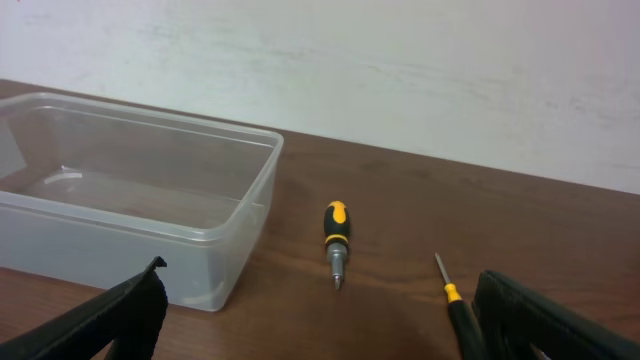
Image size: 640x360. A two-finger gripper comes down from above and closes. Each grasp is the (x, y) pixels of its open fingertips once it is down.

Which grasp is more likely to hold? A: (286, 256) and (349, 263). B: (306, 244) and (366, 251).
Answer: B

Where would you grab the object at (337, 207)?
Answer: [[314, 235], [357, 238]]

